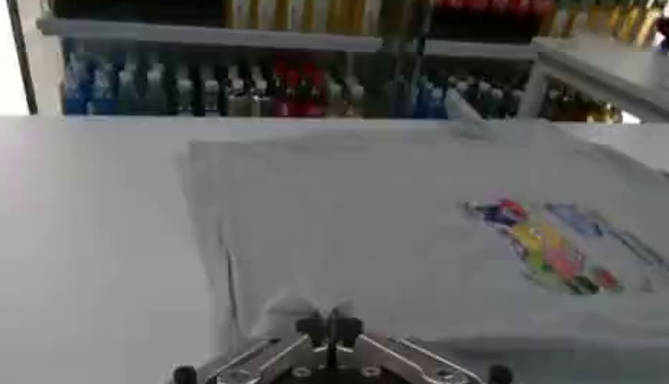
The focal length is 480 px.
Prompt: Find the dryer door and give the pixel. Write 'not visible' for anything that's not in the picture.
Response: not visible

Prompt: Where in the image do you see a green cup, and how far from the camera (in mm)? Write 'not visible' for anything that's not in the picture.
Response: not visible

